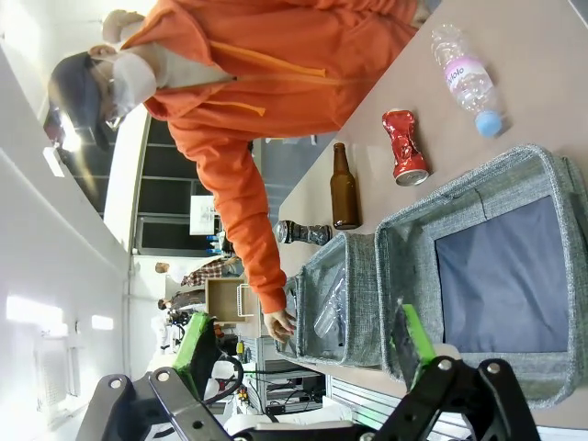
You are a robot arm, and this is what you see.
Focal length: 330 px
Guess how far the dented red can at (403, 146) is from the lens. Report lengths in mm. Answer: Around 479 millimeters.
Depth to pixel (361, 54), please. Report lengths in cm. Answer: Around 62.2 centimeters.
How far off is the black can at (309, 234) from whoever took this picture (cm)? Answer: Around 82.6 centimeters.
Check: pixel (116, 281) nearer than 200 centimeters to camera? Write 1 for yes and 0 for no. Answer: 0
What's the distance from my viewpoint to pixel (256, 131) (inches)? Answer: Around 29.1 inches.
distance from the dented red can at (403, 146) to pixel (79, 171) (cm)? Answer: Around 546.8 centimeters.
